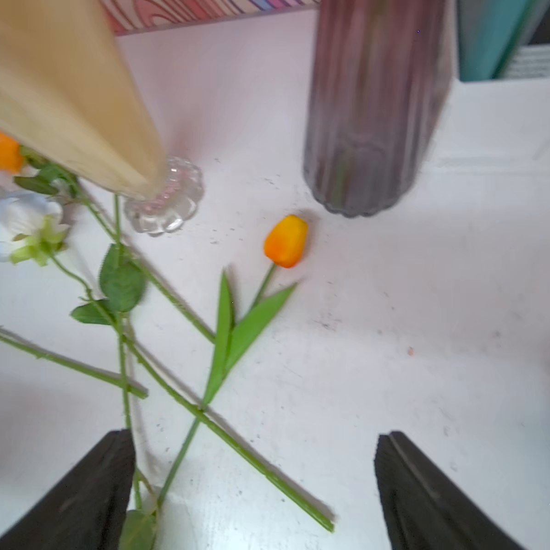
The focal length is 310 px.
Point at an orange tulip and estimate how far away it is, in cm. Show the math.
Position in the image: (286, 241)
Edges: (274, 262), (302, 219)
Size in pixels = sqrt((302 - 274)^2 + (262 - 219)^2) = 51 px
Actual size: about 4.3 cm
Distance from the camera = focal length * actual size / size in pixels = 310 * 4.3 / 51 = 26.1 cm
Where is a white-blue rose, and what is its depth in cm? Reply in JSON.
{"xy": [23, 232], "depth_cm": 31.8}
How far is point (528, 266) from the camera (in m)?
0.25
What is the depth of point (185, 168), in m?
0.34
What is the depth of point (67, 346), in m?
0.32
